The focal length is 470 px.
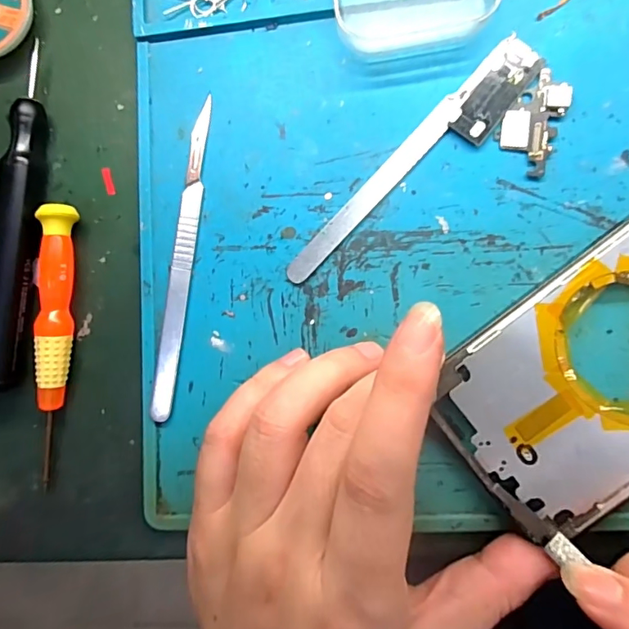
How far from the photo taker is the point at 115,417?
19.9cm

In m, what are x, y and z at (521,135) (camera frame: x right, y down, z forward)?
(0.081, -0.071, 0.181)

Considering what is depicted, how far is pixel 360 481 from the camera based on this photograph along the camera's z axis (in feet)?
0.431

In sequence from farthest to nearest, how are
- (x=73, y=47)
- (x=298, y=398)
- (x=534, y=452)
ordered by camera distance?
(x=73, y=47), (x=534, y=452), (x=298, y=398)

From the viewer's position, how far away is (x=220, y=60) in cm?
19.0

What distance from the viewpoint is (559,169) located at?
18.2 cm

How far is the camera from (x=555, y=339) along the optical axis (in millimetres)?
176

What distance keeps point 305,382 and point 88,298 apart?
10.6 centimetres

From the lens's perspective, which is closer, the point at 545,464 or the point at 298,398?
the point at 298,398

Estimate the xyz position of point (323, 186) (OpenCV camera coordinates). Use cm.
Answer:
(0.3, -5.4, 18.9)

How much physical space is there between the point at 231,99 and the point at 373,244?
8.7cm

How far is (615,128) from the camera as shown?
0.589ft

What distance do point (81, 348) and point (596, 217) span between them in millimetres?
215

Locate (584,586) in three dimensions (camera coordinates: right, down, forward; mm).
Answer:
(80, 79, 155)

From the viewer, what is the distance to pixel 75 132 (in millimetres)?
198

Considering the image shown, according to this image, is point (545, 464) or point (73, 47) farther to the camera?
point (73, 47)

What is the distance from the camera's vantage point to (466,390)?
7.05 inches

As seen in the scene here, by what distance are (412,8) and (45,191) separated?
178mm

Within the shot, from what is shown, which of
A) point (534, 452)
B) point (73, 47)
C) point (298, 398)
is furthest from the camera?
point (73, 47)

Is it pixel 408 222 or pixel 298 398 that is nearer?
pixel 298 398

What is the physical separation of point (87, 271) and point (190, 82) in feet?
0.308

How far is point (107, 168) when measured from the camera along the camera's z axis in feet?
0.649

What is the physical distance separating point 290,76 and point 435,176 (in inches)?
2.92
